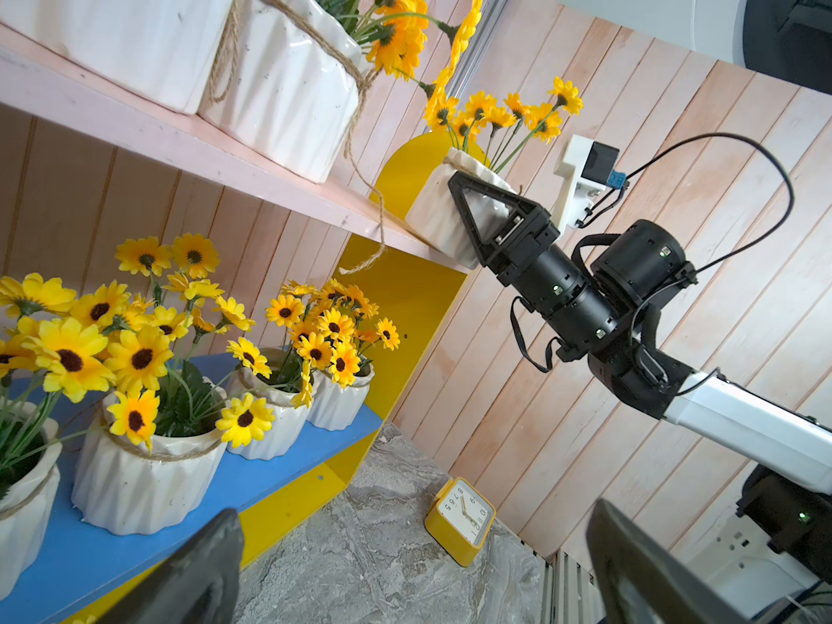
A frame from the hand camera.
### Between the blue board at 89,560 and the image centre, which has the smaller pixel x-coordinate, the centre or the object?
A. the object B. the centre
A

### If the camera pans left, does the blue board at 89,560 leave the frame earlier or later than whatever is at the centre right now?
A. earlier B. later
B

